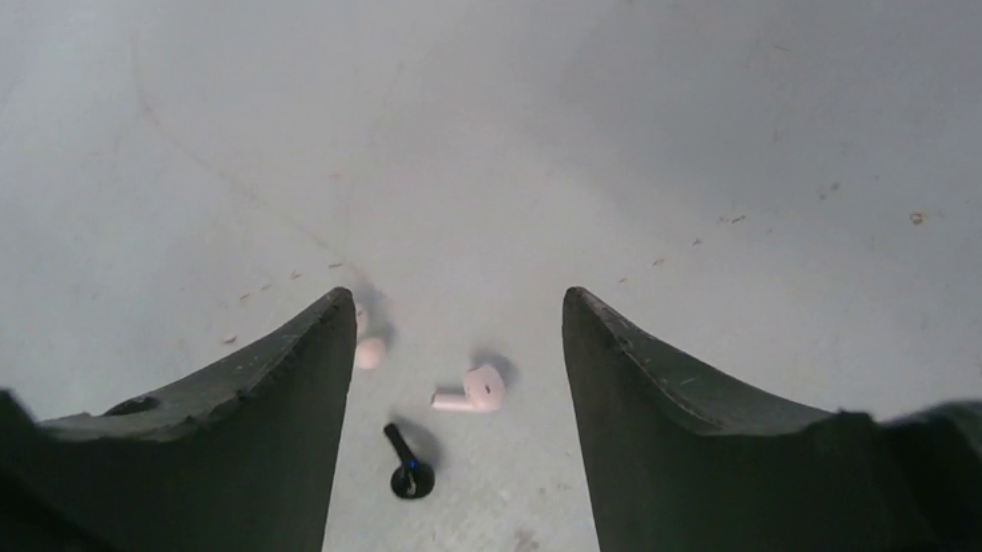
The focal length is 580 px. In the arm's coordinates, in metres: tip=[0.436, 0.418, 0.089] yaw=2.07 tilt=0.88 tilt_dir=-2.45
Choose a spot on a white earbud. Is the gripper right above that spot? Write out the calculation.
White earbud: pixel (484, 385)
Spot straight below the gripper: (503, 271)
Gap right in the image ≈ -0.008 m
Gap up in the image ≈ -0.046 m
Image right, in the arm's axes = (cos(yaw), sin(yaw)) = (cos(2.07), sin(2.07)) = (-0.479, 0.878)
Image up, in the arm's axes = (-sin(yaw), cos(yaw)) = (-0.878, -0.479)
Move = gap right × image right + gap up × image up = -0.008 × (-0.479, 0.878) + (-0.046) × (-0.878, -0.479) = (0.044, 0.015) m
New position = tip + move = (0.436, 0.418) + (0.044, 0.015) = (0.480, 0.433) m
Distance to move = √(0.044² + 0.015²) = 0.046 m
Lined up (within 0.02 m)? 0.046 ≥ 0.02, so no
